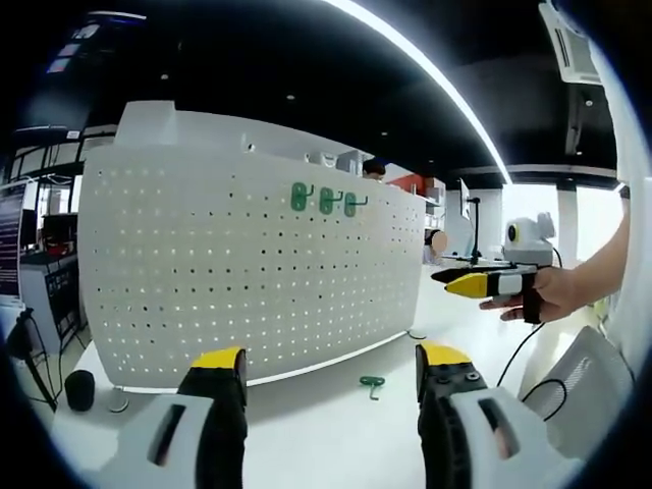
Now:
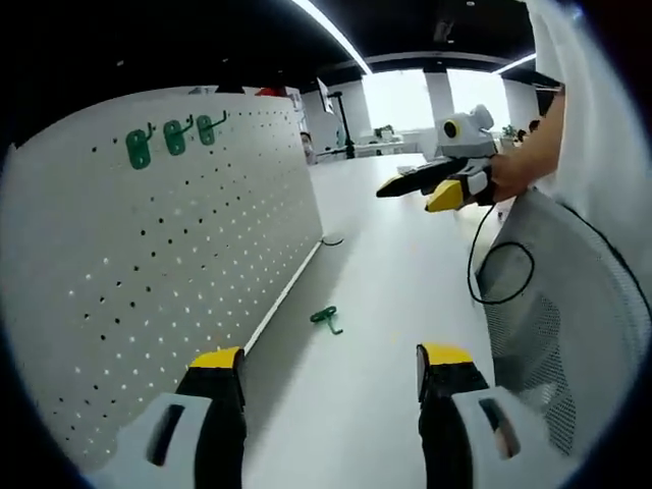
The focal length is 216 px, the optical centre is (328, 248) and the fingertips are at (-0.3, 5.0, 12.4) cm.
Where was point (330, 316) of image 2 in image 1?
[376, 385]
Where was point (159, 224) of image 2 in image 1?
[293, 253]
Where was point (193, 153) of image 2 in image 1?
[335, 217]
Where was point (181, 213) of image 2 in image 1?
[311, 254]
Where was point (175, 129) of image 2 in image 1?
[328, 196]
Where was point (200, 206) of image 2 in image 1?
[325, 257]
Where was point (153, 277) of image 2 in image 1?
[255, 283]
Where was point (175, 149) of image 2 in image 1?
[324, 209]
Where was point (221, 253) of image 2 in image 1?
[325, 297]
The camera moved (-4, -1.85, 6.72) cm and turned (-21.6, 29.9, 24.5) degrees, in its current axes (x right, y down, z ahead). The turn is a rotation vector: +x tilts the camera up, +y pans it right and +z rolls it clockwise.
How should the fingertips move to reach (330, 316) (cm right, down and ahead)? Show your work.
In image 1: (376, 385)
Lens distortion: too large to triangulate
Depth by eye: about 33.4 cm
Right of the camera: about 0.2 cm
Down from the camera: about 10.9 cm
From the fingertips = (right, down, depth) - fingertips = (0.2, 10.9, 33.4) - (-0.3, 5.0, 12.4) = (0.5, 5.9, 21.0) cm
Between the fingers? no
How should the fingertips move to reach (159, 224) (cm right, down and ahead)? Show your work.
In image 1: (293, 253)
Lens distortion: too large to triangulate
Depth by eye: about 17.5 cm
Right of the camera: about -17.9 cm
Down from the camera: about -2.5 cm
From the fingertips = (right, down, depth) - fingertips = (-17.9, -2.5, 17.5) - (-0.3, 5.0, 12.4) = (-17.6, -7.5, 5.1) cm
Between the fingers? no
